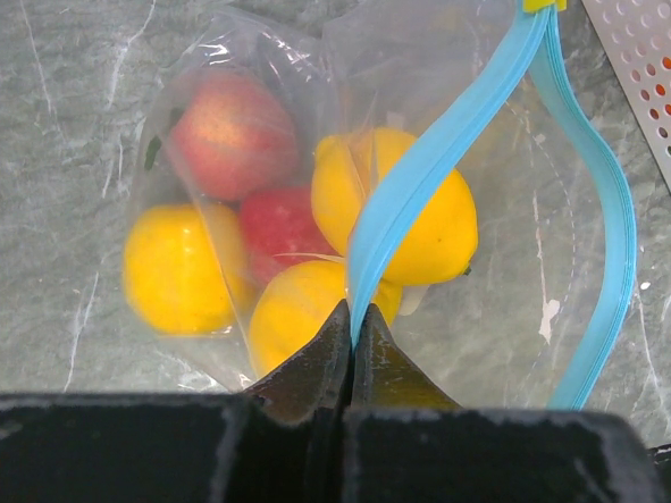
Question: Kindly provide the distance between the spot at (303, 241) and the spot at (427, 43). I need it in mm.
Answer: About 170 mm

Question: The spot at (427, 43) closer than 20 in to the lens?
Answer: Yes

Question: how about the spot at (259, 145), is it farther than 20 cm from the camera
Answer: Yes

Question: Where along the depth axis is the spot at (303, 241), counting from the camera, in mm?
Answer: About 267 mm

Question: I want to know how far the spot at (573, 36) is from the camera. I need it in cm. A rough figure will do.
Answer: About 34 cm

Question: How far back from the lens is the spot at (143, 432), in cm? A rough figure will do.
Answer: About 3 cm

